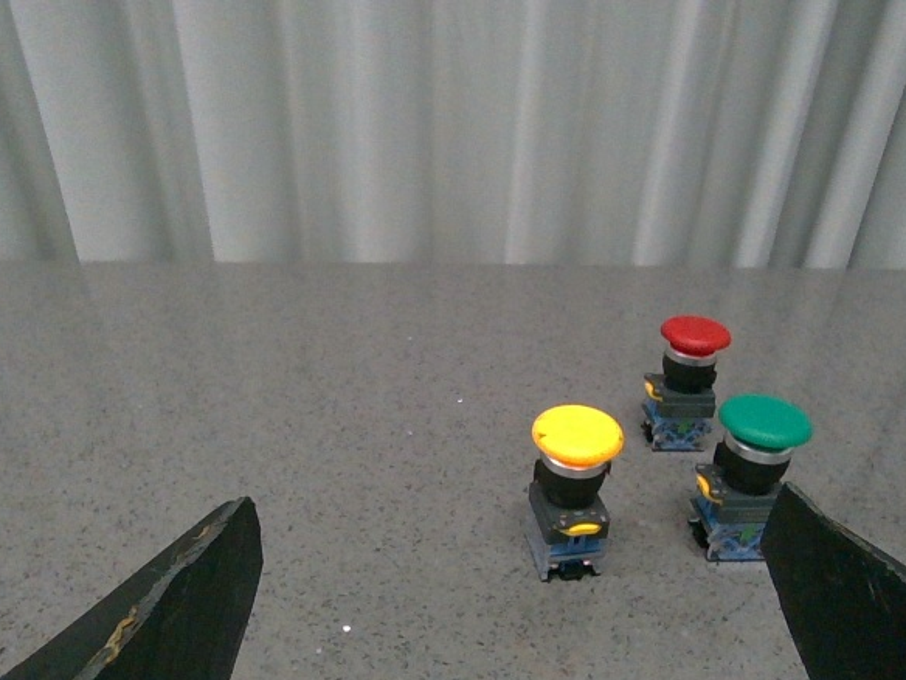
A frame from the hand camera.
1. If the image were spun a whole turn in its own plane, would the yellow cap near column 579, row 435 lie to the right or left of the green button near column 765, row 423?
left
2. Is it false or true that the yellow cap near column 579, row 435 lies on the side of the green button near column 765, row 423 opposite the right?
true
